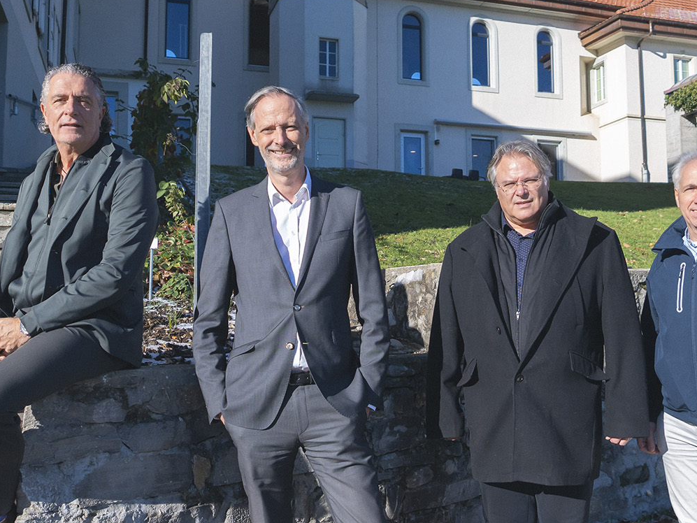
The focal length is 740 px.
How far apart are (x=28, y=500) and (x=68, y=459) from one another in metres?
0.18

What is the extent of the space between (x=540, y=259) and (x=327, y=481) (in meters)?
1.18

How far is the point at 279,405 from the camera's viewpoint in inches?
98.5

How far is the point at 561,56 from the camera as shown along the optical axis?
79.2ft

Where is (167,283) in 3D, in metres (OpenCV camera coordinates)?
(-1.32, 0.16, 5.34)

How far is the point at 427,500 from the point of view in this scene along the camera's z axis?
3.49m

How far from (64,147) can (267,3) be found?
20.1 meters

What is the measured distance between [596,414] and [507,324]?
479 mm

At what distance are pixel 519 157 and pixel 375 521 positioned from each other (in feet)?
4.87

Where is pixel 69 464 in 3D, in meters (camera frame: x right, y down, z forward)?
(-0.98, 0.71, 2.54)

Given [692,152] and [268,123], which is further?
[692,152]

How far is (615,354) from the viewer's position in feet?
9.40

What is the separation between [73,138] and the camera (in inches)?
108

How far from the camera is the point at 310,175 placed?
2.81 metres

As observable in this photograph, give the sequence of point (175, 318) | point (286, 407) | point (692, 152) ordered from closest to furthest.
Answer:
point (286, 407)
point (692, 152)
point (175, 318)

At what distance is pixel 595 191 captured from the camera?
15.0 metres

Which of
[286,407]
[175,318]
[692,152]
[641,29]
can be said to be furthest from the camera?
[641,29]

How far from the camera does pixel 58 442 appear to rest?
2525 millimetres

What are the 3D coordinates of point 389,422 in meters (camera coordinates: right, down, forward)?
(0.18, 0.73, 3.34)

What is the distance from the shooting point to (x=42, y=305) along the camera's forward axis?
2485mm

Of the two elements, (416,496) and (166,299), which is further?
(166,299)

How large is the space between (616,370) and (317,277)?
1.20 meters

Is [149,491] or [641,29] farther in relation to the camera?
[641,29]
